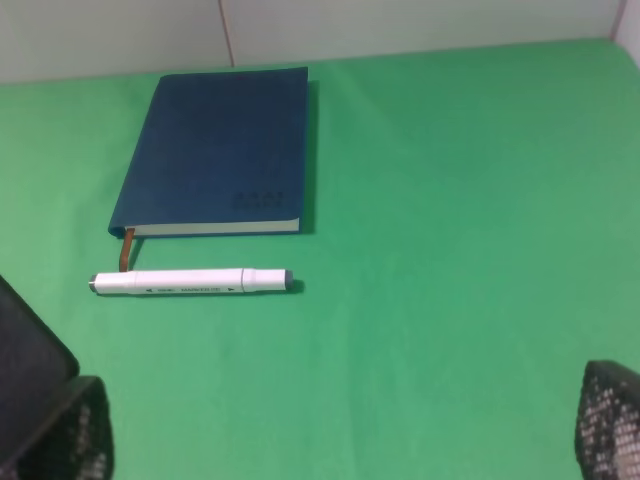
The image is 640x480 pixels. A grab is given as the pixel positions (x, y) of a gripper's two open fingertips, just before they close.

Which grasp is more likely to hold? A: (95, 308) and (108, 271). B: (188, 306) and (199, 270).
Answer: B

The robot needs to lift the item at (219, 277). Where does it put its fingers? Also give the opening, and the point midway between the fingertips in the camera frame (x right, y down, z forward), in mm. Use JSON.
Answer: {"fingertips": [[176, 316], [204, 261]], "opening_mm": 54, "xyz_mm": [-96, 33, 456]}

